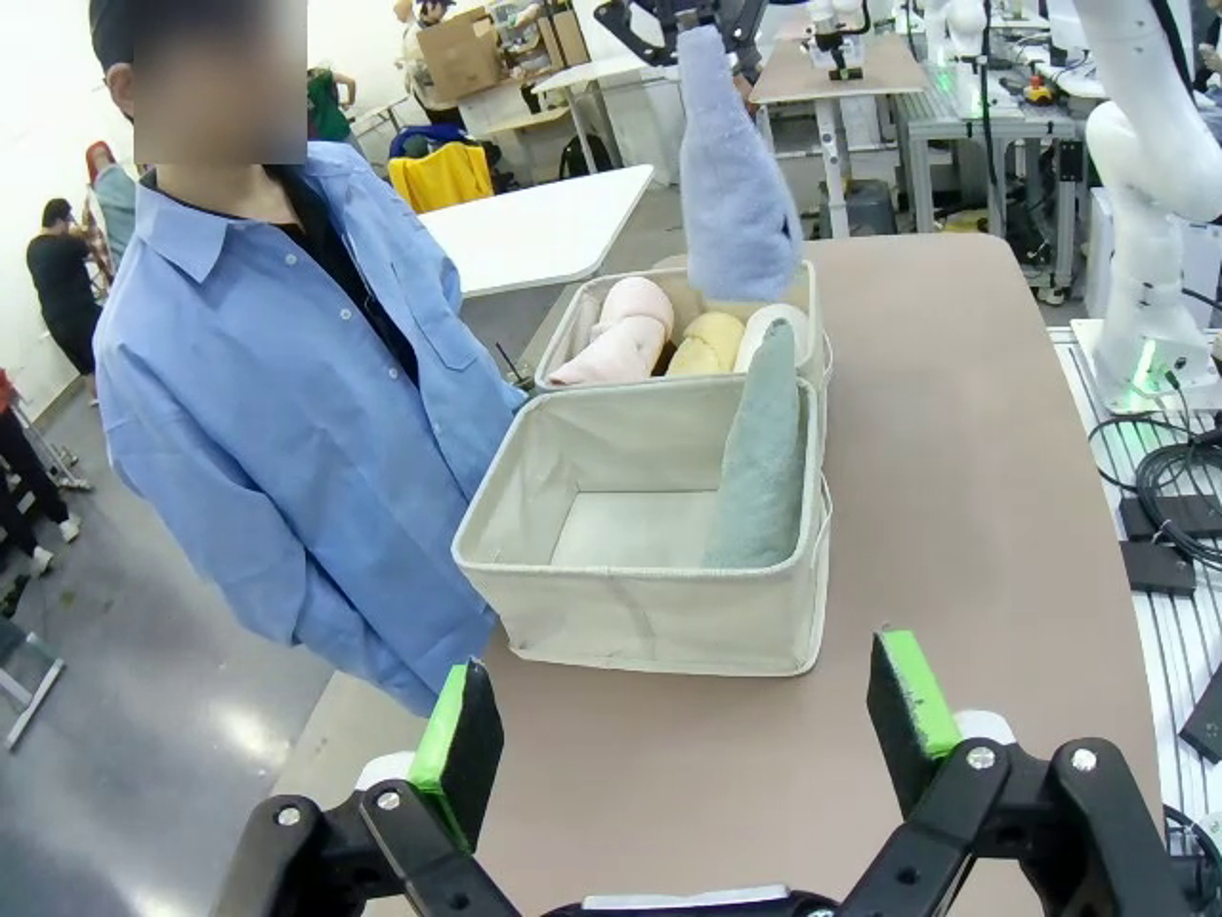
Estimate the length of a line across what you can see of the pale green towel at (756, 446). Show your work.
Actual size ~ 6.0 cm
Edges: (728, 441), (802, 455)
Size in the image = sqrt((802 - 728)**2 + (455 - 441)**2) = 75 px
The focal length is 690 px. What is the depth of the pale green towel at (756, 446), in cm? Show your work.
Distance = focal length * actual size / size in the image = 690 * 6.0 / 75 = 55.2 cm
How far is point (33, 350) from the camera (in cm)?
373.7
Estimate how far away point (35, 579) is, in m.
2.753
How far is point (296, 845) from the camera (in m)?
0.079
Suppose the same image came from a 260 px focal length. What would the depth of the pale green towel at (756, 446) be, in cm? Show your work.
Distance = focal length * actual size / size in the image = 260 * 6.0 / 75 = 20.8 cm
